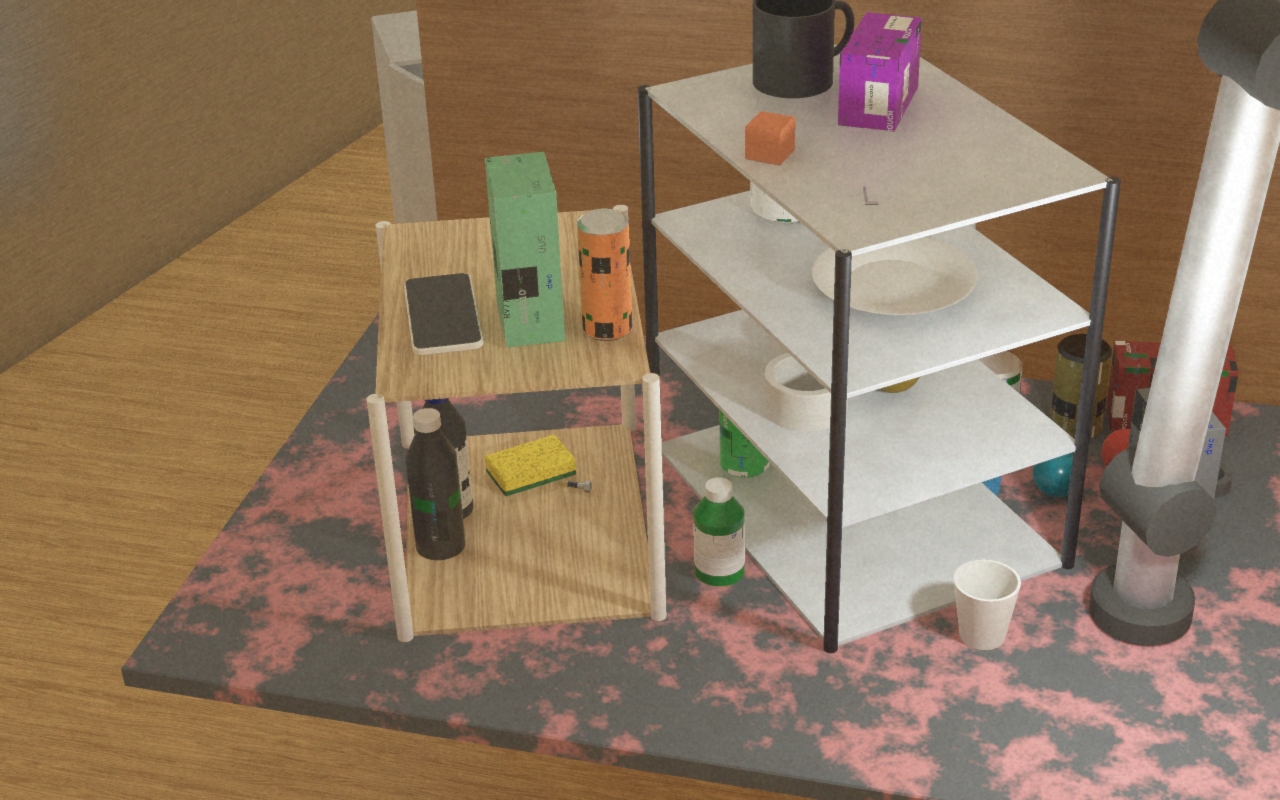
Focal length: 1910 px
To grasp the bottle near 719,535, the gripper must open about 6 cm.
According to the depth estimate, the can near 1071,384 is 234 cm from the camera.
